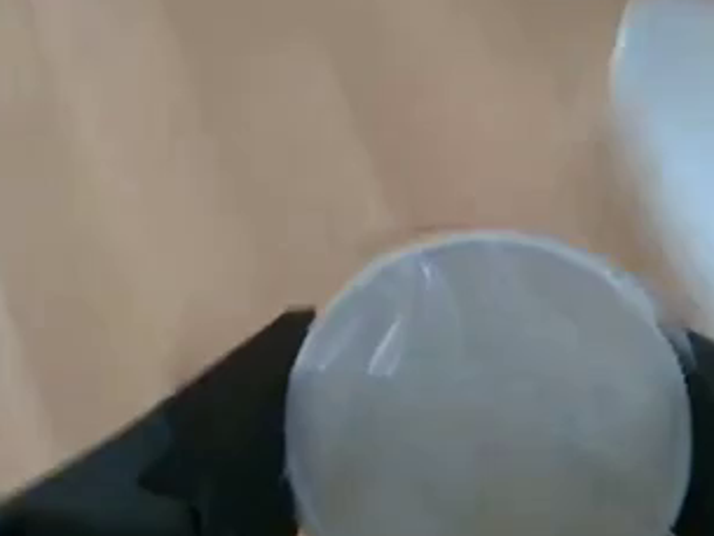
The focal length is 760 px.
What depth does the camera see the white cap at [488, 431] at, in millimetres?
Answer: 84 millimetres
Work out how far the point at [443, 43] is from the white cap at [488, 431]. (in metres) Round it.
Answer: 0.20 metres
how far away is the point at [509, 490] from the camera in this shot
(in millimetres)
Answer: 83 millimetres
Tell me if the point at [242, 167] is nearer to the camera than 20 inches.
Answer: Yep
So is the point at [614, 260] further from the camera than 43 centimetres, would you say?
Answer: Nope
